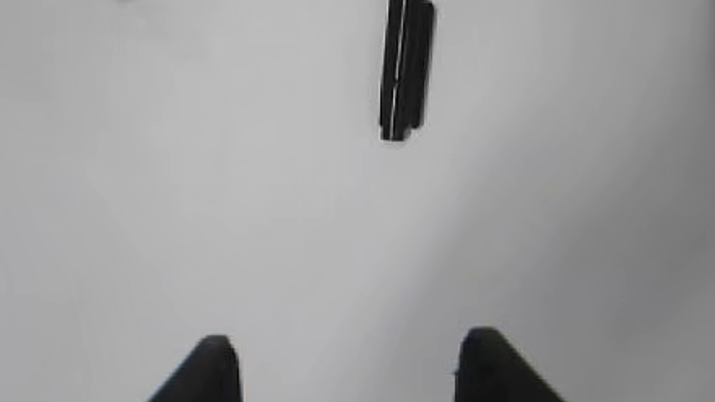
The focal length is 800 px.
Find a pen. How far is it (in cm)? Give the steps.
Location: (407, 18)
Edge pixels: (389, 0), (433, 4)
Apparent size = √((433 - 389)² + (4 - 0)²) = 44 px
Actual size ≈ 1.3 cm
Distance = focal length · actual size / apparent size = 800 · 1.3 / 44 = 23.6 cm
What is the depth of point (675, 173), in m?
0.242
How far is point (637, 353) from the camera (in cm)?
25.3
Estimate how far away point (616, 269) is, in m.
0.249
